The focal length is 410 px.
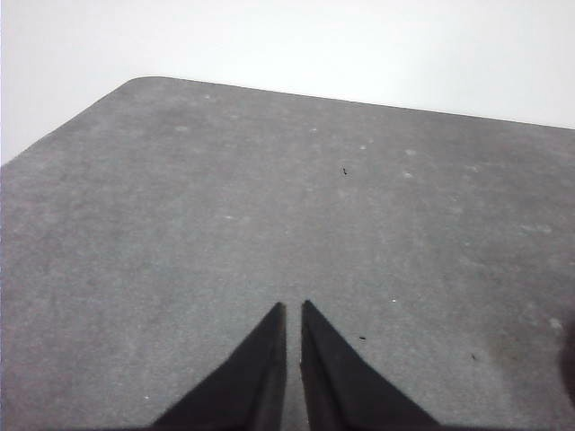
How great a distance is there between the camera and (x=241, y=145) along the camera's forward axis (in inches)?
19.84

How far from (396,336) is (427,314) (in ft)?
0.114

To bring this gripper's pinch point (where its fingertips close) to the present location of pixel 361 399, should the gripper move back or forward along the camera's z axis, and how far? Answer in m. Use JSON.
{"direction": "back", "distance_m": 0.050}

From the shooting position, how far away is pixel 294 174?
0.454 meters

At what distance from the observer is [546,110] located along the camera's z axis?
709mm

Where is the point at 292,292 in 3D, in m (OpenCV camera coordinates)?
(-0.001, 0.056, 0.298)

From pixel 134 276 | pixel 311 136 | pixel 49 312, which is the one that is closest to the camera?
pixel 49 312

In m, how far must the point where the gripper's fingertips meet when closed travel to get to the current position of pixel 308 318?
0.015

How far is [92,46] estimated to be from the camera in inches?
26.37

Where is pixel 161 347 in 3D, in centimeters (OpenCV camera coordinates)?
(-8.0, 7.9, 24.6)

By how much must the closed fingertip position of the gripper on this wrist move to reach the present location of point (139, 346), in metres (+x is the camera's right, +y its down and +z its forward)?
(-0.093, 0.048, 0.121)

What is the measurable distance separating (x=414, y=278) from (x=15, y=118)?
75.5 centimetres

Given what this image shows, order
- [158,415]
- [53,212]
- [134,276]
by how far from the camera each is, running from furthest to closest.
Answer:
[53,212] > [134,276] > [158,415]

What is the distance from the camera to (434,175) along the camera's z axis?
1.621 ft

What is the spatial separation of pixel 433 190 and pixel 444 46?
324 mm

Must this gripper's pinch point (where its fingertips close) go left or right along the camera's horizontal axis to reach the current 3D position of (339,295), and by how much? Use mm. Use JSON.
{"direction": "right", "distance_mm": 32}

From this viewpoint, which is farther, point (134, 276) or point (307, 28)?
point (307, 28)

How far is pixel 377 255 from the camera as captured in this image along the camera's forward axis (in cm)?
34.8

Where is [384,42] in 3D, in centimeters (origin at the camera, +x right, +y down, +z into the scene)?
(14.4, -27.9, 65.8)

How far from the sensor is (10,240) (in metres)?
0.310

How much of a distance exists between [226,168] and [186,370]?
0.842 ft

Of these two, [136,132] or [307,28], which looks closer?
[136,132]

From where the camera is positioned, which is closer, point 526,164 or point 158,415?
point 158,415

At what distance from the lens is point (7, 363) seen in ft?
0.738

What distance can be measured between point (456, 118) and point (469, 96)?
4.6 cm

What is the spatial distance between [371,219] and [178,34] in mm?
477

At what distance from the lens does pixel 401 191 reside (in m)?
0.451
